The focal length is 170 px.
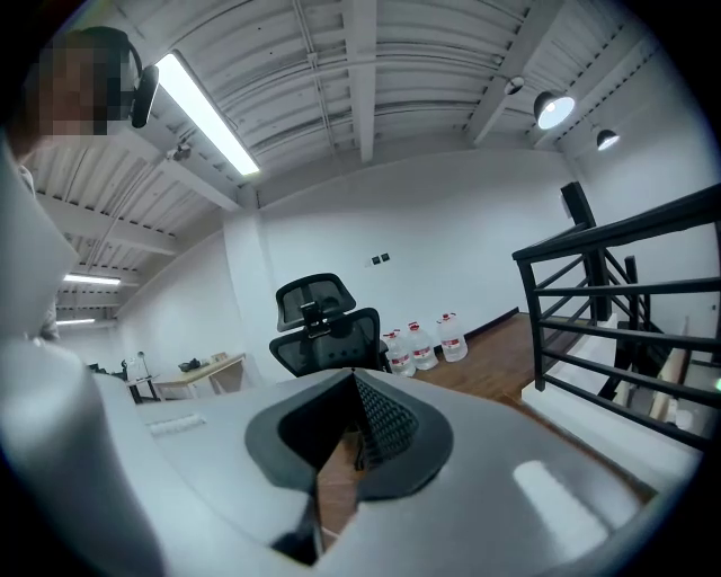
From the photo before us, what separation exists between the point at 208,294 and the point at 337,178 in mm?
2480

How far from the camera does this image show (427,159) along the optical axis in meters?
2.013

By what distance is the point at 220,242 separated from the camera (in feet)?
6.819

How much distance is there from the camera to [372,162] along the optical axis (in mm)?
2033

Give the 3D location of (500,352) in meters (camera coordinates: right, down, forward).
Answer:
(1.473, 0.691, 1.367)

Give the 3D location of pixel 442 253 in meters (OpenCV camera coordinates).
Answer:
(1.083, -0.402, 2.005)

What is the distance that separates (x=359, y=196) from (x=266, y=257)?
55.93 inches

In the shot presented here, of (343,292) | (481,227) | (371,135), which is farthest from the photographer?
(481,227)

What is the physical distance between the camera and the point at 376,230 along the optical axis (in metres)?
2.052

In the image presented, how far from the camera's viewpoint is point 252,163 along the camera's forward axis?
3.745 ft

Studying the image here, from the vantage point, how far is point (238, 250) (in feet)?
6.225

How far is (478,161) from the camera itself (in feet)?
6.506

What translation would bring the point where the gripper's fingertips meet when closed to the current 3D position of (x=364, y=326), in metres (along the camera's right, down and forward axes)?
(0.042, 0.133, 0.638)

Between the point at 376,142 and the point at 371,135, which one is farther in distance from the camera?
the point at 376,142

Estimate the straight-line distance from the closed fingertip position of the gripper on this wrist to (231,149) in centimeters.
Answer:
164.8

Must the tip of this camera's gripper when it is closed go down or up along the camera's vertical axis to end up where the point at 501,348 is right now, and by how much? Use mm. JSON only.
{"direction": "down", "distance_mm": 623}

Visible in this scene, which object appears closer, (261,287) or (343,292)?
(343,292)

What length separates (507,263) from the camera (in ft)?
6.385

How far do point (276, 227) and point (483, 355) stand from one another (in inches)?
114.25

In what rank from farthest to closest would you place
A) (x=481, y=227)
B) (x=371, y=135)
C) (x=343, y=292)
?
1. (x=481, y=227)
2. (x=371, y=135)
3. (x=343, y=292)

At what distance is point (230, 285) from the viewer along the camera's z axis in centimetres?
205.8

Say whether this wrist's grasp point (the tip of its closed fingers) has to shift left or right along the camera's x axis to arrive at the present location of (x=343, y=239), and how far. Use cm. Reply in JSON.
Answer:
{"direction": "left", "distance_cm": 16.2}

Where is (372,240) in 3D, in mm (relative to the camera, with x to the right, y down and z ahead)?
(193, -544, 2053)

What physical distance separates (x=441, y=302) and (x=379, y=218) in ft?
4.318

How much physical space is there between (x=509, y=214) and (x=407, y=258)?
6.065 feet

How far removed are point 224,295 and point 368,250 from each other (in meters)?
2.092

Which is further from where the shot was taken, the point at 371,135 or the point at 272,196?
the point at 272,196
